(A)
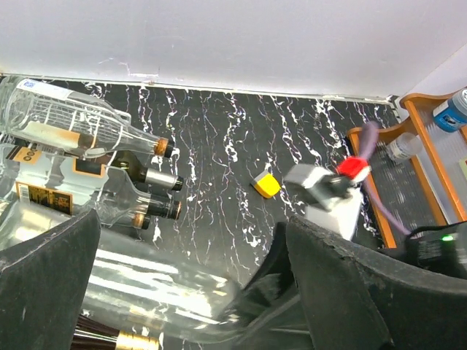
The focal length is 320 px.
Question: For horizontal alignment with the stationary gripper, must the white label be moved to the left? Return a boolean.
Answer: False

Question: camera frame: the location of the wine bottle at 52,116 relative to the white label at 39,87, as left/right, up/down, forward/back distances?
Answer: 0.4 centimeters to the right / 3.4 centimeters down / 3.2 centimeters forward

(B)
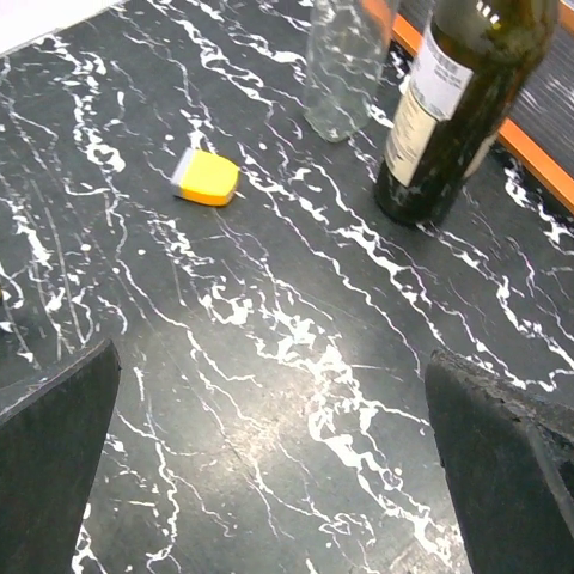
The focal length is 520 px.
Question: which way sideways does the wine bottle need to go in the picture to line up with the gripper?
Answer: Left

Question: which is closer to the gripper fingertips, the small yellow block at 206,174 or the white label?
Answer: The white label

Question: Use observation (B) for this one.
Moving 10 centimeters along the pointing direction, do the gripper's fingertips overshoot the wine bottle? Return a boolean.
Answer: False

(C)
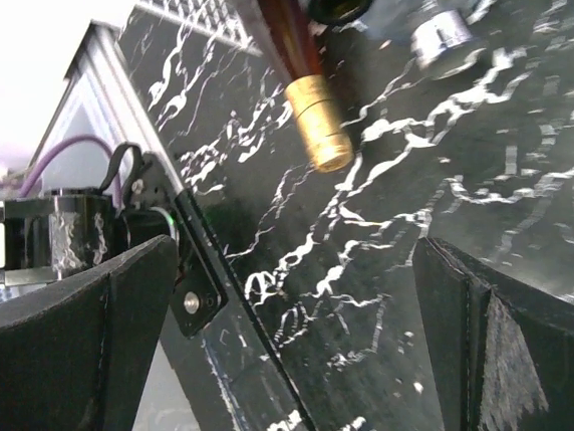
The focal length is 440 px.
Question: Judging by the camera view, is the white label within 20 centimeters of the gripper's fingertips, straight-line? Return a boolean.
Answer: True

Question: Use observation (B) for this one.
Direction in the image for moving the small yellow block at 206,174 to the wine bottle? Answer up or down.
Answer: Up

